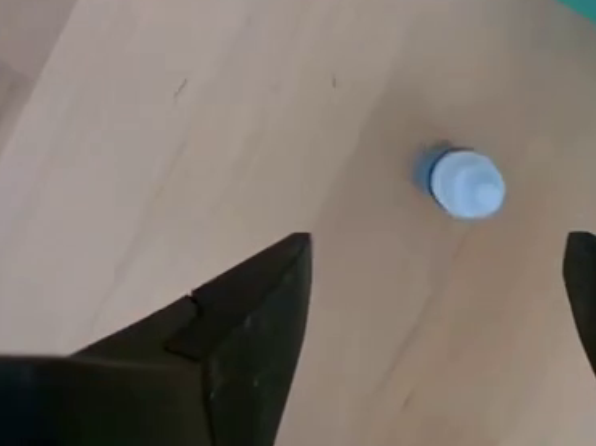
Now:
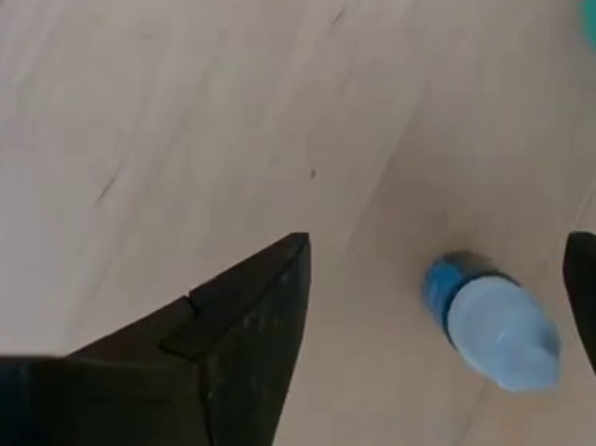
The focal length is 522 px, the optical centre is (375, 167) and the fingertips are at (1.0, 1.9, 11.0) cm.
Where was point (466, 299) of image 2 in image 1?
[442, 166]
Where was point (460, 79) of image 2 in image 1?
[443, 12]
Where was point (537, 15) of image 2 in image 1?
out of view
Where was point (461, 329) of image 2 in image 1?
[440, 186]
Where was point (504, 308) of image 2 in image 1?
[467, 170]
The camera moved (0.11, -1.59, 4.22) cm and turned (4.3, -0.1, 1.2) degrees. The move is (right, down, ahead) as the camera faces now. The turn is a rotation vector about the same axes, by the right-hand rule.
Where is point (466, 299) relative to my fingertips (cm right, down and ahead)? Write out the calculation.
In image 1: (442, 166)
Lens distortion: small
Corrected for the turn = (442, 166) rotated by (-4.3, 0.1, -1.2) degrees = (443, 204)
Shift in y = 204 − 299 = -95 px
Pixels from centre = 204 − 167 = 37 px
Depth = (focal length × move down − pixels from centre × move ahead) ÷ shift = (522 × (-1.59) − 37 × 4.22) ÷ (-95) = (-829.98 − 156.14) ÷ (-95) = -986.12 ÷ (-95) = 10.4 cm
Right of the camera = (x − centre x) × depth ÷ focal length = (466 − 375) × 10.4 ÷ 522 = 1.8 cm
Down from the camera = (y − centre y) × depth ÷ focal length = (299 − 167) × 10.4 ÷ 522 = 2.6 cm
Offset = (right, down, depth) − fingertips = (1.8, 2.6, 10.4) − (1.0, 1.9, 11.0) = (0.8, 0.7, -0.6) cm
Between the fingers? yes
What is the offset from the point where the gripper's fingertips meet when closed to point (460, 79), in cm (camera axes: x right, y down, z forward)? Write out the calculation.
In image 1: (443, 12)
Lens distortion: small
Corrected for the turn = (443, 12) rotated by (-4.3, 0.1, -1.2) degrees = (440, 52)
Shift in y = 52 − 79 = -27 px
Pixels from centre = 52 − 167 = -115 px
Depth = (focal length × move down − pixels from centre × move ahead) ÷ shift = (522 × (-1.59) − (-115) × 4.22) ÷ (-27) = (-829.98 − (-485.3)) ÷ (-27) = -344.68 ÷ (-27) = 12.8 cm
Right of the camera = (x − centre x) × depth ÷ focal length = (460 − 375) × 12.8 ÷ 522 = 2.1 cm
Down from the camera = (y − centre y) × depth ÷ focal length = (79 − 167) × 12.8 ÷ 522 = -2.2 cm
Offset = (right, down, depth) − fingertips = (2.1, -2.2, 12.8) − (1.0, 1.9, 11.0) = (1.1, -4.1, 1.8) cm
Between the fingers? no
